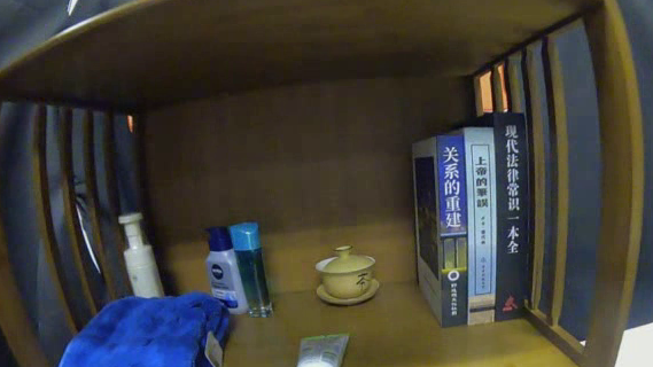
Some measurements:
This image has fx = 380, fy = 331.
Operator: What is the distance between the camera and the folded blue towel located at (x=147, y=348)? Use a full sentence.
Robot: From the lens, the folded blue towel located at (x=147, y=348) is about 0.30 meters away.
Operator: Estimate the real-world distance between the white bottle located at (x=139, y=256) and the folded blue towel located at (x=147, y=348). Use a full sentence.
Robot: The distance separating the white bottle located at (x=139, y=256) and the folded blue towel located at (x=147, y=348) is roughly 0.21 meters.
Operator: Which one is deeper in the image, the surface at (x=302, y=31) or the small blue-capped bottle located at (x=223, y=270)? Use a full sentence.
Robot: Given the small blue-capped bottle located at (x=223, y=270) and the surface at (x=302, y=31), the farther one from the lens is the small blue-capped bottle located at (x=223, y=270).
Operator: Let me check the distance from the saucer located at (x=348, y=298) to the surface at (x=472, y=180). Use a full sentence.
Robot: The distance of the saucer located at (x=348, y=298) from the surface at (x=472, y=180) is about 0.25 meters.
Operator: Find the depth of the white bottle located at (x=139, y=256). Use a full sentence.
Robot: From where the picture was taken, the white bottle located at (x=139, y=256) is about 0.48 meters away.
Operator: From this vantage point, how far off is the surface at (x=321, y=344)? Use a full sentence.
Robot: Along the camera's viewing axis, the surface at (x=321, y=344) is 0.35 meters out.
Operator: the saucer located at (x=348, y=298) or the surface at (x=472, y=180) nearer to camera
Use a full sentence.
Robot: The nearer to the camera, of the saucer located at (x=348, y=298) and the surface at (x=472, y=180), is the surface at (x=472, y=180).
